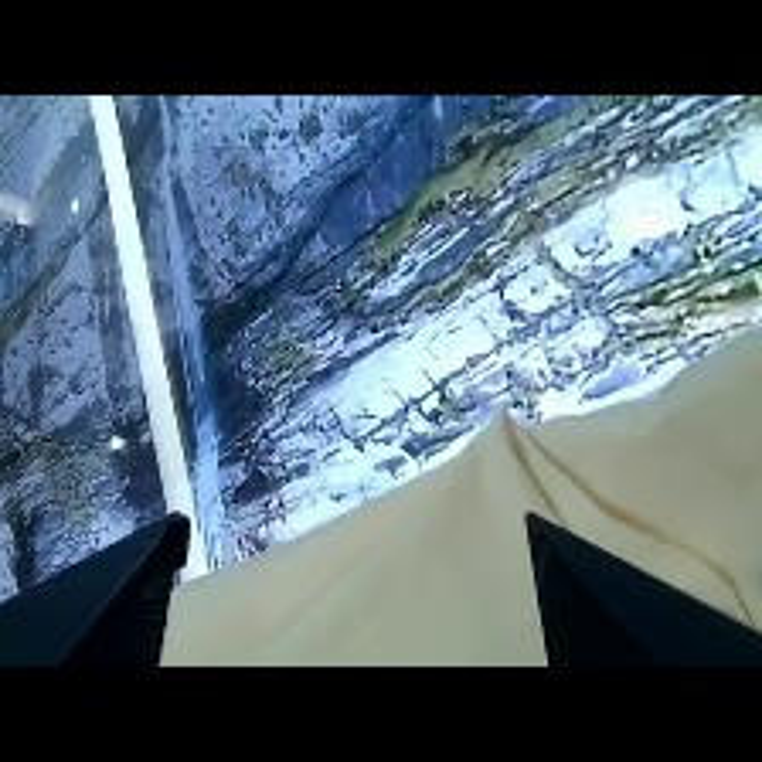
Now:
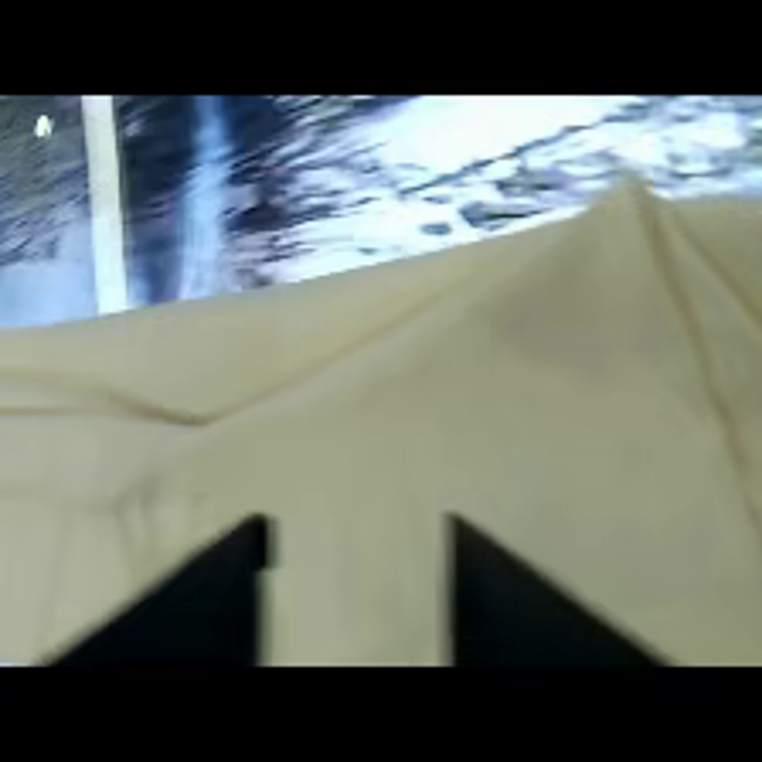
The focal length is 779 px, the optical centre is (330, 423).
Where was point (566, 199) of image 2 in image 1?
[482, 415]
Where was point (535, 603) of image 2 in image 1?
on the gripper
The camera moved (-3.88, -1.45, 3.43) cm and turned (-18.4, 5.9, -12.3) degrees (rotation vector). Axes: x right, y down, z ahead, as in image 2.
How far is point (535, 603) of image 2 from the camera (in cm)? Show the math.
Same point in image 1: it moves with the camera, so can't triangulate
Estimated depth ≈ 14.3 cm
